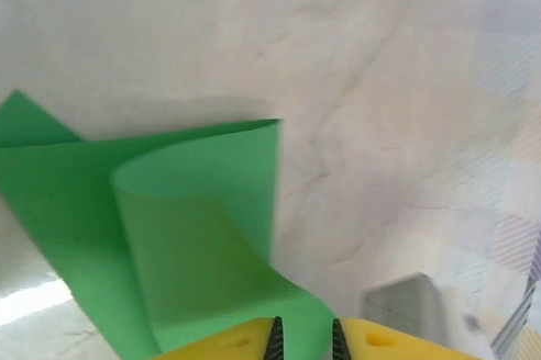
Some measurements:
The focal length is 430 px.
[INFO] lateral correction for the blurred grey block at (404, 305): right
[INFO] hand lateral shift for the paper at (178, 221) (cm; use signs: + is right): -3.6
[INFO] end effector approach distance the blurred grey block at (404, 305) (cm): 3.5
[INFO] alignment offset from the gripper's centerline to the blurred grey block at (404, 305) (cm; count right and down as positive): (3.0, 2.2)
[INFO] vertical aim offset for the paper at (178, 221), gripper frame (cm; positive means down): -0.9
